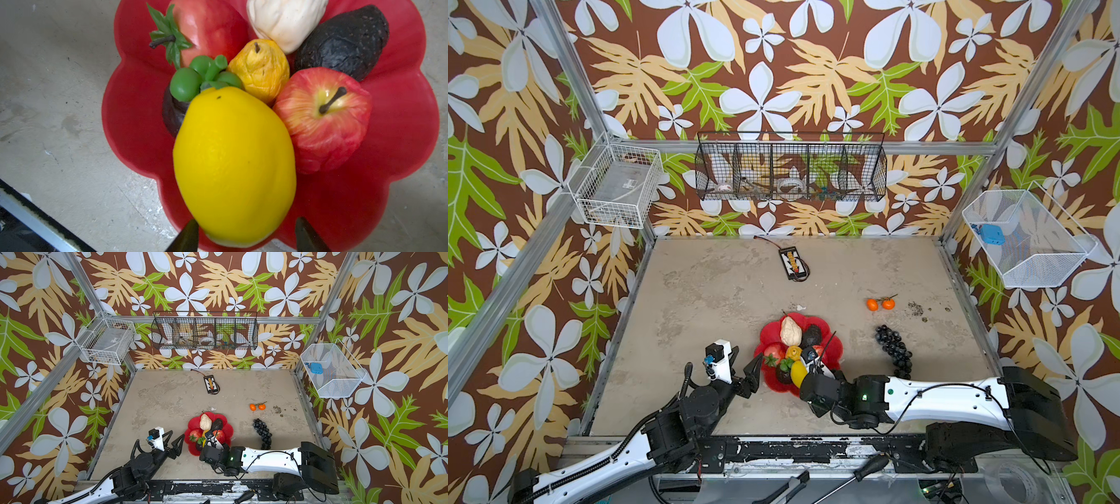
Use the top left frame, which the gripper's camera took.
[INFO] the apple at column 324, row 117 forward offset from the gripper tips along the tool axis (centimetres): 3.5
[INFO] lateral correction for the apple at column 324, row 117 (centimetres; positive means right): +4.9
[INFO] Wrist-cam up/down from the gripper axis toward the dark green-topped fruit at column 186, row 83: up
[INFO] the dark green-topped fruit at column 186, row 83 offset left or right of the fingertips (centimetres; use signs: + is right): -3.7
